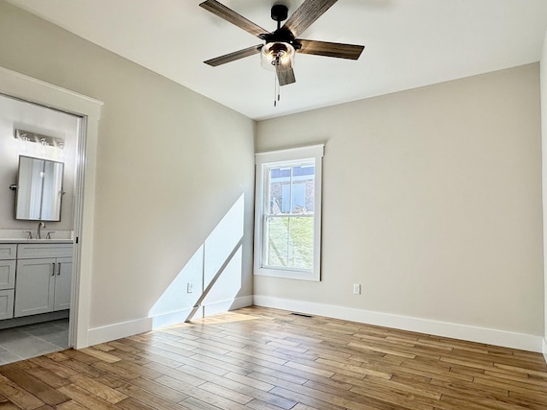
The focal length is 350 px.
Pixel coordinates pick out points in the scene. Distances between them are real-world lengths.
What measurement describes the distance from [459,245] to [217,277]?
9.24 ft

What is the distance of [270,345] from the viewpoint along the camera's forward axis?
10.6 feet

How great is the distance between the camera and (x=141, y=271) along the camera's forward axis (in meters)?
3.54

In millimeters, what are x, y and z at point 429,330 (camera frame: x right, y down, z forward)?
(1650, 1339, 3728)

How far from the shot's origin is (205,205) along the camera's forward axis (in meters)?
4.33

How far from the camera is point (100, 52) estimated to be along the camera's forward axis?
3.25 metres

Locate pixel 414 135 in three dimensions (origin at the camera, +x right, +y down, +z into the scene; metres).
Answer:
(1.58, -0.77, 4.00)

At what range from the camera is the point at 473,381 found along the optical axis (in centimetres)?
254

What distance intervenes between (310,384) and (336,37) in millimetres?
2779

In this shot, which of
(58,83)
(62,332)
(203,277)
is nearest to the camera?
(58,83)

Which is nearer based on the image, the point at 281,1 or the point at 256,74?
the point at 281,1

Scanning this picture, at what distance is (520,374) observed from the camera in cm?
267

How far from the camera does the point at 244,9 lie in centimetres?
271

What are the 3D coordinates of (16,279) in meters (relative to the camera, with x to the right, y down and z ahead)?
(-2.77, 0.81, 3.69)

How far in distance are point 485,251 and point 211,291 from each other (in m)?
3.08

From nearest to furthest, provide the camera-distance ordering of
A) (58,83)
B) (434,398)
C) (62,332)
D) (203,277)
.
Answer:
(434,398) < (58,83) < (62,332) < (203,277)

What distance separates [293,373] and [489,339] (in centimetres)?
213

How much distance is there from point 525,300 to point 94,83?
4.47 meters

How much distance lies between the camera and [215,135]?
14.9 ft

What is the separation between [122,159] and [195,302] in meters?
1.87

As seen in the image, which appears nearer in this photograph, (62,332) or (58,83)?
(58,83)

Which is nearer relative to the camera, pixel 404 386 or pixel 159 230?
pixel 404 386

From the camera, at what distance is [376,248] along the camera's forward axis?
414 cm
